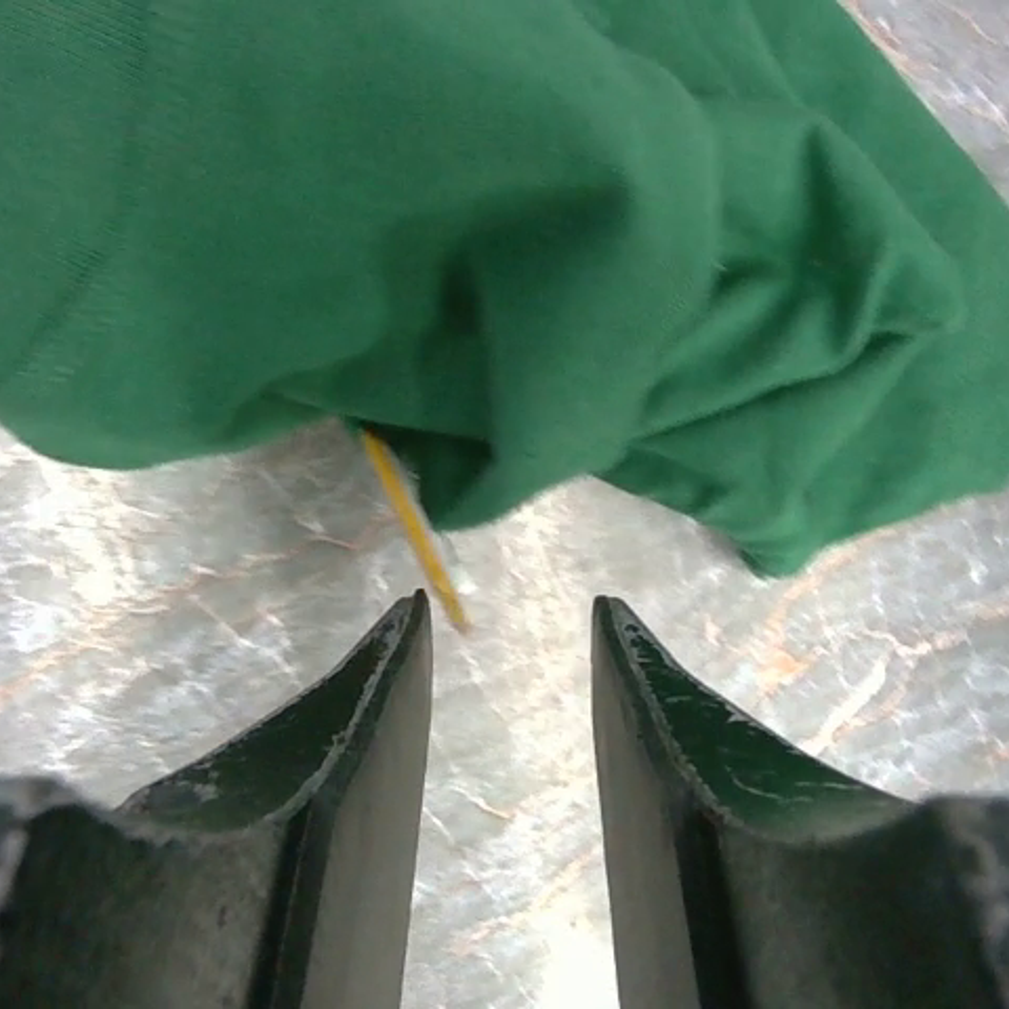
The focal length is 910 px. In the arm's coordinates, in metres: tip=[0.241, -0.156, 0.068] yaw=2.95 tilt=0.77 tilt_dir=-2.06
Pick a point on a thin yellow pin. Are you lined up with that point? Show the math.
Thin yellow pin: pixel (425, 556)
Spot straight below the gripper: (439, 551)
Error right in the picture ≈ -0.003 m
Error up in the picture ≈ -0.001 m
Picture right, in the arm's axes = (cos(yaw), sin(yaw)) = (cos(2.95), sin(2.95)) = (-0.982, 0.190)
Picture up, in the arm's axes = (-sin(yaw), cos(yaw)) = (-0.190, -0.982)
Move = error right × picture right + error up × picture up = -0.003 × (-0.982, 0.190) + (-0.001) × (-0.190, -0.982) = (0.003, 0.000) m
Target = tip + move = (0.241, -0.156) + (0.003, 0.000) = (0.244, -0.156) m
Distance to move = √(0.003² + 0.000²) = 0.003 m
Lined up (within 0.02 m)? 0.003 < 0.02, so yes
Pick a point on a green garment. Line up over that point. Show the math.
Green garment: pixel (579, 236)
Spot straight below the gripper: (439, 551)
Error right in the picture ≈ 0.005 m
Error up in the picture ≈ 0.059 m
Picture right, in the arm's axes = (cos(yaw), sin(yaw)) = (cos(2.95), sin(2.95)) = (-0.982, 0.190)
Picture up, in the arm's axes = (-sin(yaw), cos(yaw)) = (-0.190, -0.982)
Move = error right × picture right + error up × picture up = 0.005 × (-0.982, 0.190) + 0.059 × (-0.190, -0.982) = (-0.016, -0.057) m
Target = tip + move = (0.241, -0.156) + (-0.016, -0.057) = (0.225, -0.213) m
Distance to move = √((-0.016)² + (-0.057)²) = 0.059 m
Lined up already (within 0.02 m)? 0.059 ≥ 0.02, so no
